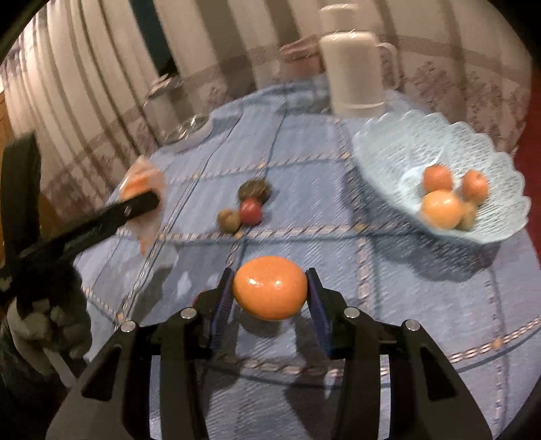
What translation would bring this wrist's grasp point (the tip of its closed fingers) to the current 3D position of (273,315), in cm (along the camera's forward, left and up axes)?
(-2.9, -0.2, -1.2)

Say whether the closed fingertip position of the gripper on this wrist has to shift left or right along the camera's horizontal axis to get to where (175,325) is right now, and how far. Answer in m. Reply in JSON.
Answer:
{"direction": "left", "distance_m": 0.037}

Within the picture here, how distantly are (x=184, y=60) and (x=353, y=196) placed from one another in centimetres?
61.7

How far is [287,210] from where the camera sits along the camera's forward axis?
0.233 metres

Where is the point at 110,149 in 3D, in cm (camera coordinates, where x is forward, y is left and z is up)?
(70.6, 72.0, 33.2)

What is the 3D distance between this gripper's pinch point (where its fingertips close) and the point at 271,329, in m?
0.051

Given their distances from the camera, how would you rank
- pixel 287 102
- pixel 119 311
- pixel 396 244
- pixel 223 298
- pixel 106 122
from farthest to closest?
pixel 106 122
pixel 287 102
pixel 119 311
pixel 396 244
pixel 223 298

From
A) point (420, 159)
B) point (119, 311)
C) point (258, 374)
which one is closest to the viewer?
point (258, 374)

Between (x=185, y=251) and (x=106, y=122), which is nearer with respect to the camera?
(x=185, y=251)

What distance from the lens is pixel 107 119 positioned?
0.591 meters

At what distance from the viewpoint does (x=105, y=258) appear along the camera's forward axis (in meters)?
0.278

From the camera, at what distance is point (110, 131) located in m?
0.631

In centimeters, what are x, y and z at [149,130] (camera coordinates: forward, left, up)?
(61.7, 43.4, 33.4)

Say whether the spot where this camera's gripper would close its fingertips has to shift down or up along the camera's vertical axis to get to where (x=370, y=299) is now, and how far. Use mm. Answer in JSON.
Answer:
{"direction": "down", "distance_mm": 24}

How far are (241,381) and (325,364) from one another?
62 millimetres

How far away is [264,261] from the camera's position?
11.5 centimetres

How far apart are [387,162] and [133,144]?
0.883m

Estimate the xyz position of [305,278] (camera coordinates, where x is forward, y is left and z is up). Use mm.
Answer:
(111, -20, -31)

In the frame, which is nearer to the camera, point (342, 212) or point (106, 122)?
point (342, 212)

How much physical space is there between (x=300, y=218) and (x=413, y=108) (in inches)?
16.09

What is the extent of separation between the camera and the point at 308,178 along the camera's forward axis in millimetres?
259

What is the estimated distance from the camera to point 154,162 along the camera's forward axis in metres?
0.489

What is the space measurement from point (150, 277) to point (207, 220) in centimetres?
10.5

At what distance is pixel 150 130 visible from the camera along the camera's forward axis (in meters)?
0.627

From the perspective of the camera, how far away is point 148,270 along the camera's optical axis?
0.232m

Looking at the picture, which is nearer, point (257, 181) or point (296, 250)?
point (296, 250)

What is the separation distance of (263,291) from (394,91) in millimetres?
619
